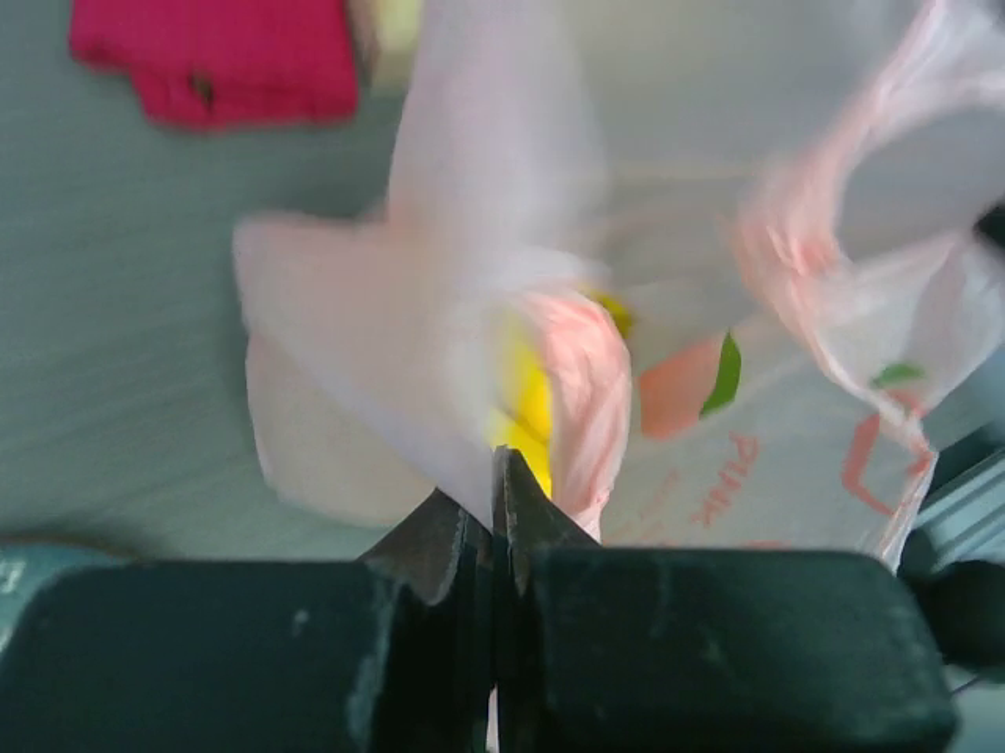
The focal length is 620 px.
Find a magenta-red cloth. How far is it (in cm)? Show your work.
Position in the image: (211, 63)
Opposite edges: (91, 65), (354, 65)
Size in pixels = 354 - 91 = 263 px
Physical size: about 16.2 cm
Distance = focal length * physical size / size in pixels = 620 * 16.2 / 263 = 38.2 cm
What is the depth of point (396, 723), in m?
0.039
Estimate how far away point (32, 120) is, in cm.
36.8
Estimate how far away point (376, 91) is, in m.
0.446
